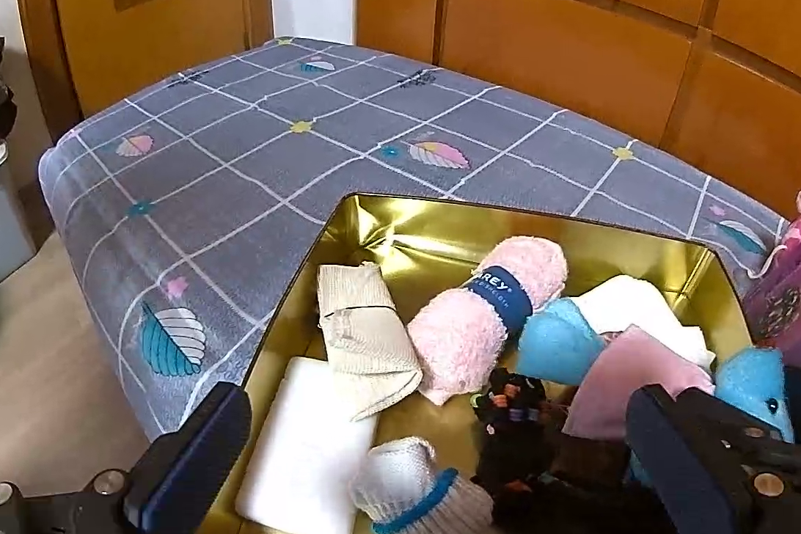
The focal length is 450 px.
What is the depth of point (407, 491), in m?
0.160
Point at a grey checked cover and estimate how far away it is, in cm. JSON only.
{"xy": [191, 199], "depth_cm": 38.1}
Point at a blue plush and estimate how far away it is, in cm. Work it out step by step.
Location: (557, 342)
Endpoints: (535, 378), (580, 312)
Apparent size = sqrt((580 - 535)**2 + (378 - 312)**2) = 80 px
Physical size ~ 4.1 cm
Distance = focal length * physical size / apparent size = 450 * 4.1 / 80 = 23.1 cm
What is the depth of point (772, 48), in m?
0.378
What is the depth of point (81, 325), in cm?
87.8
